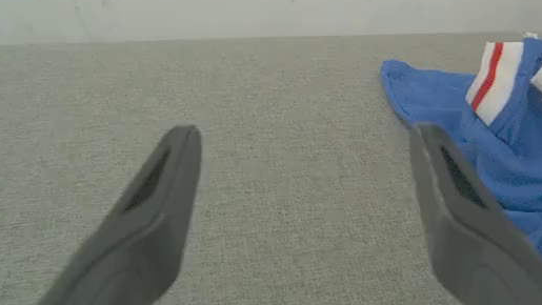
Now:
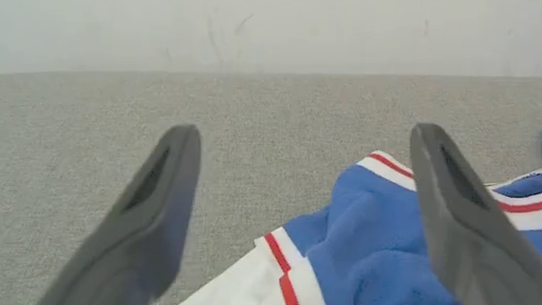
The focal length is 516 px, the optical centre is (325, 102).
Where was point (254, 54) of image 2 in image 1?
[121, 25]
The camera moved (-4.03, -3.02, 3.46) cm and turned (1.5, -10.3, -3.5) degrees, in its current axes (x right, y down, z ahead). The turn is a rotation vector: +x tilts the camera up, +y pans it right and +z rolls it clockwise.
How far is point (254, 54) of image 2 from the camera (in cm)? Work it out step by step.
In image 1: (121, 25)
Lens distortion: small
Without the rotation = (121, 25) rotated by (-1.5, 10.3, 3.5) degrees = (227, 33)
Disparity in x = 227 - 254 = -27 px
Pixels from centre = 227 - 325 = -98 px
Depth = (focal length * move right - pixels from centre * move ahead) / disparity = (516 * (-4.03) - (-98) * 3.46) / (-27) = (-2079.48 - (-339.08)) / (-27) = -1740.4 / (-27) = 64.5 cm
